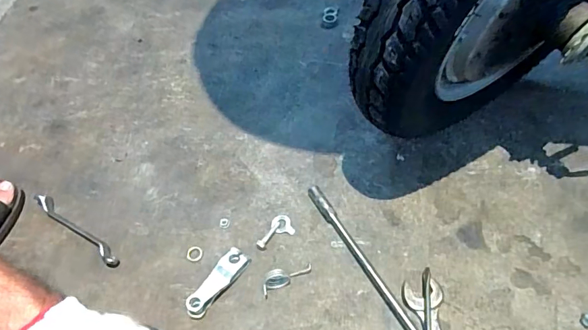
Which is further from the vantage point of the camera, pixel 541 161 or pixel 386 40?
pixel 541 161

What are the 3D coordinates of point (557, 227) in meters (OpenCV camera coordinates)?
(0.308, 0.073, 0.504)

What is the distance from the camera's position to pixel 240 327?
0.466 metres

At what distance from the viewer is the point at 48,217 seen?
564 millimetres

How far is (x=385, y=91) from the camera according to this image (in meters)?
0.391

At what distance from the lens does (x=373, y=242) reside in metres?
0.514

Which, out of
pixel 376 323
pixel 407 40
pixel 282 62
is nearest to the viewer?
pixel 407 40

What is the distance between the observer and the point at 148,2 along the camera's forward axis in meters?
0.833

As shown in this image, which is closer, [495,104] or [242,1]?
[495,104]

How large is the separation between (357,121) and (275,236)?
0.213 m

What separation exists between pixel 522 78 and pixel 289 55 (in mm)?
363

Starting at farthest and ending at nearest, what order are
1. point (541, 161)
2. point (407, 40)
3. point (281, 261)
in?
1. point (541, 161)
2. point (281, 261)
3. point (407, 40)

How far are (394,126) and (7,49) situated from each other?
734mm

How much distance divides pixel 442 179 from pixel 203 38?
472mm

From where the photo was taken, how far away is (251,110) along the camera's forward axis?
65.8cm

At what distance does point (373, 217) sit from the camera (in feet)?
1.751

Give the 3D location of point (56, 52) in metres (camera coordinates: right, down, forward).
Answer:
(-0.429, -0.202, 0.777)

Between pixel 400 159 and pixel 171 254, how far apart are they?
0.322 meters

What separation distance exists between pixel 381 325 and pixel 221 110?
388 millimetres

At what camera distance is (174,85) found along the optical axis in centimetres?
69.6

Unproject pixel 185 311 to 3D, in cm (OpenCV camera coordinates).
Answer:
(-12.2, 16.4, 48.3)

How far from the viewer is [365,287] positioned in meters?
0.481
